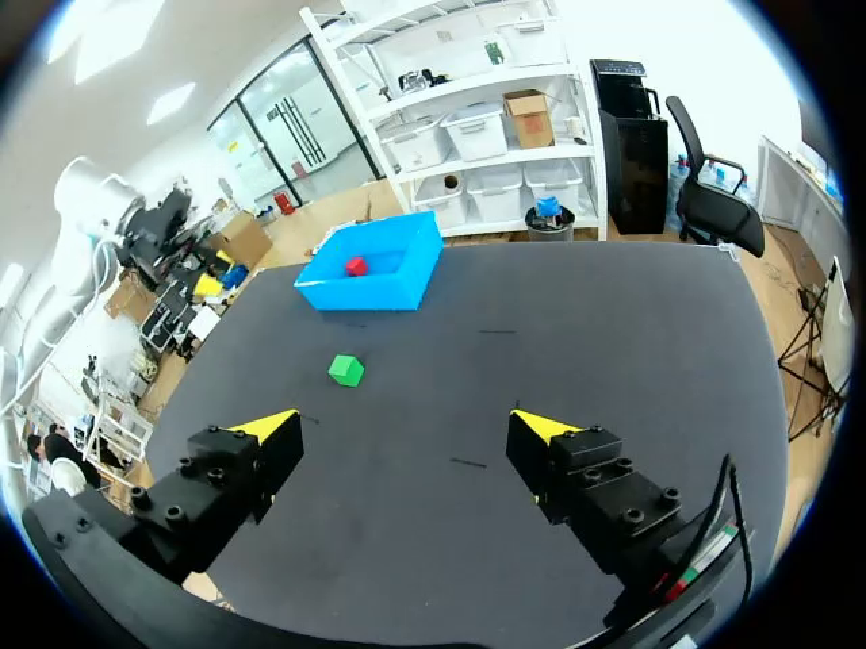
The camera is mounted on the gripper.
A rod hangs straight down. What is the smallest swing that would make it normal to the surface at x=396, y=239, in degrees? 85
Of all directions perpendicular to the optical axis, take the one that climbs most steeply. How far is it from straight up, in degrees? 45
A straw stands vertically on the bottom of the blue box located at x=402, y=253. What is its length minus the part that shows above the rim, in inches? 2.7
